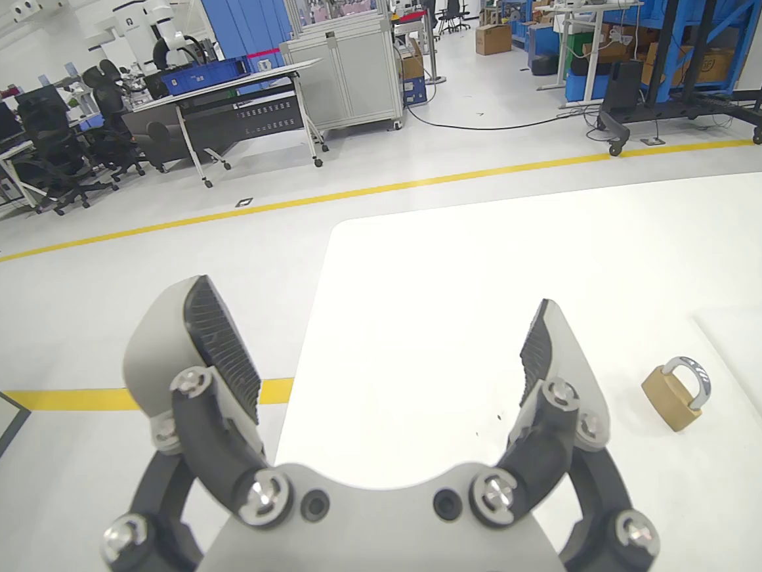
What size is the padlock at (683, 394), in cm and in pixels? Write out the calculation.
Real span: about 4.4 cm
Opposite edges: (662, 365), (699, 416)
Apparent span = sqrt((699 - 662)^2 + (416 - 365)^2) = 63 px
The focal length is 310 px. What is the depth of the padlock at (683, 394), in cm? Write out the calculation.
Distance = focal length * real span / apparent span = 310 * 4.4 / 63 = 21.7 cm
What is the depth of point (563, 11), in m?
2.188
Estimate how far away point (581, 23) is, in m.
2.456
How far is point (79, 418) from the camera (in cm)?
118.2
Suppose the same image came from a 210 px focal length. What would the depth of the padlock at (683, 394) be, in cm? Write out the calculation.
Distance = focal length * real span / apparent span = 210 * 4.4 / 63 = 14.7 cm
